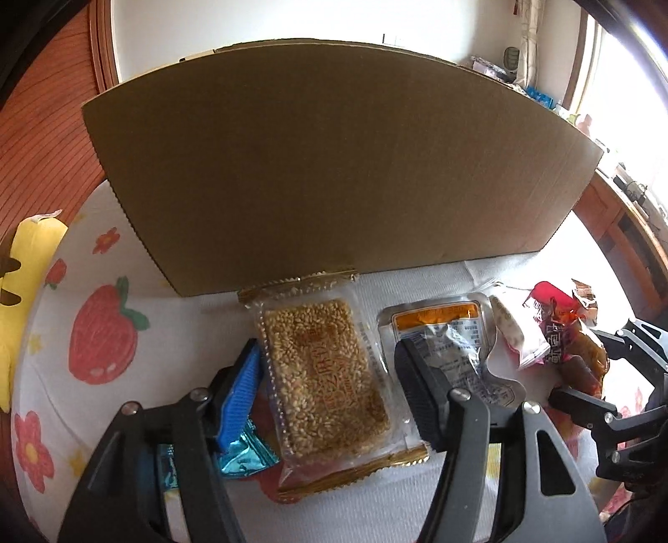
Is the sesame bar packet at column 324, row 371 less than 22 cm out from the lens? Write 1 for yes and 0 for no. 1
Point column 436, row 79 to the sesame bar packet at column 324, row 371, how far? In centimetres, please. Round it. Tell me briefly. Around 12 cm, point to point.
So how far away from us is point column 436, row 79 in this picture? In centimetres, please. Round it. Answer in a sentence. Its depth is about 6 cm.
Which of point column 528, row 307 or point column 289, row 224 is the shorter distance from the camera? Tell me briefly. point column 289, row 224
